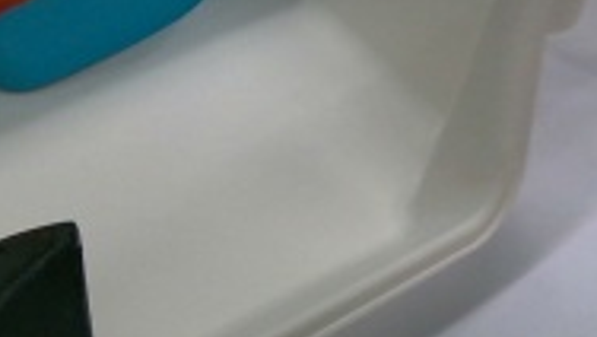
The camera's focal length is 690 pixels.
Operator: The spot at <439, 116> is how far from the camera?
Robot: About 8.1 inches
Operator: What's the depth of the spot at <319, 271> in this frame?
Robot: About 6.9 inches
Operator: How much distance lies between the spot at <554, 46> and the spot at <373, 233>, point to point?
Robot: About 4.2 inches
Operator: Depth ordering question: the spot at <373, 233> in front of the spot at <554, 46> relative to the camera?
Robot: Yes
